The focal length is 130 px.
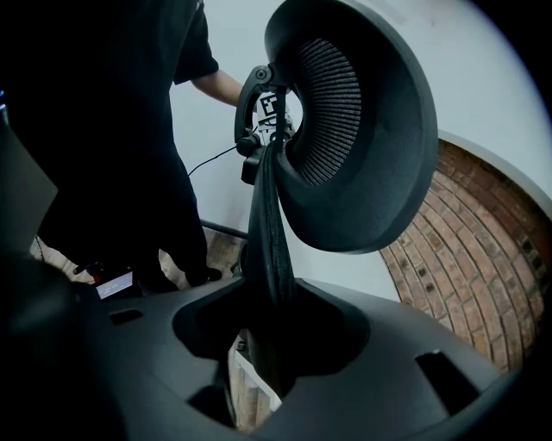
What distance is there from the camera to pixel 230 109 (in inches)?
24.48

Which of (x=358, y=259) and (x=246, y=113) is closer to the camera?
(x=246, y=113)

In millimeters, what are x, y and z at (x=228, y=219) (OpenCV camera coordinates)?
(-447, 14, 1194)

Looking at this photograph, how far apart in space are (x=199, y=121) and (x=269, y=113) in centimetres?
67.6

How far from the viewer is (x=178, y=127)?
0.66 metres

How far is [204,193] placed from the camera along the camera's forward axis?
101.1 centimetres

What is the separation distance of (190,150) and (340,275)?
1.14m

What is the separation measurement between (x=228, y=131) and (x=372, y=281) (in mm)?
1105

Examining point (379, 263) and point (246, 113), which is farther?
point (379, 263)

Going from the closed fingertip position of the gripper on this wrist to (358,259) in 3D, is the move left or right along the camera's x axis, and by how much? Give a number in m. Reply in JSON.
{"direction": "right", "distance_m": 0.373}

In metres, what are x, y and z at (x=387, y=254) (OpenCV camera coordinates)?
(0.605, 0.199, 0.561)

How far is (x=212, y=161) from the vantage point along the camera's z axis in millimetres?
837

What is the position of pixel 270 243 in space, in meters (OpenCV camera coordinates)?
(-0.004, 0.020, 0.098)

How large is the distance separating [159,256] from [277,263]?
48.26 inches

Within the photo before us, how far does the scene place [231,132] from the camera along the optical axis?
2.340ft

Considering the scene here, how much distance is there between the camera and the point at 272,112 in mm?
298

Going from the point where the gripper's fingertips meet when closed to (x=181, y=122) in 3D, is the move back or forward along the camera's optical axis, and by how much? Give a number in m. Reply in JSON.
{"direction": "forward", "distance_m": 0.541}

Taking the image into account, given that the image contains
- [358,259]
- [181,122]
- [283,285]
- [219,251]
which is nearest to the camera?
[283,285]

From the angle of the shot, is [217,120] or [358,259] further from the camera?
[217,120]

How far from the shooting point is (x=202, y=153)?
79.9 cm

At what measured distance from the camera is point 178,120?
0.63 metres

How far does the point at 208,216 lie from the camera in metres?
1.17

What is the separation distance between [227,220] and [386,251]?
1.25 meters

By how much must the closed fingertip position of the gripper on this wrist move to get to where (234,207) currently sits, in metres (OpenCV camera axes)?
(-0.351, -0.145, 0.996)

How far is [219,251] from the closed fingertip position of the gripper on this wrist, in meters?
1.14

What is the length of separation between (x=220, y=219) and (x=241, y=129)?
1.01m

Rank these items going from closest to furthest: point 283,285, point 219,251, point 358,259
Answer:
point 283,285, point 358,259, point 219,251
